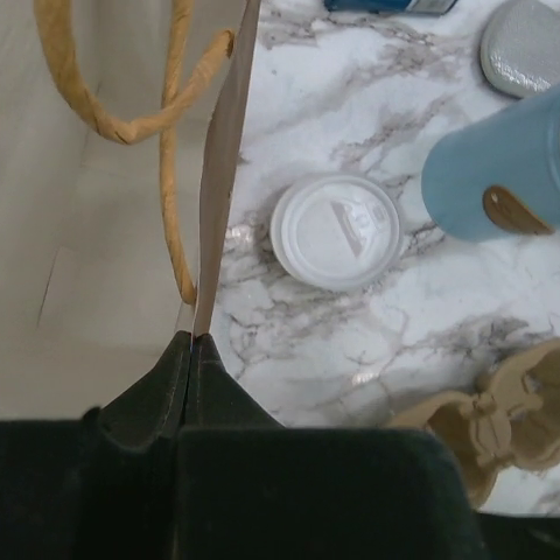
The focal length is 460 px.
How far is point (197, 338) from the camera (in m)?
0.136
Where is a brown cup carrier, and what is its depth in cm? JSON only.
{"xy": [523, 420], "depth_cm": 42.3}
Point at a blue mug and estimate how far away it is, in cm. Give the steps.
Location: (505, 175)
Opposite edges: (500, 112), (513, 233)
Span in pixels = √((513 − 500)² + (233 − 112)²) = 122 px
Real span ≈ 9.1 cm
Depth = focal length × real span ÷ span in pixels = 460 × 9.1 ÷ 122 = 34.3 cm
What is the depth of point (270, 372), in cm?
40.2
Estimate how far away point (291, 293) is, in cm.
40.2
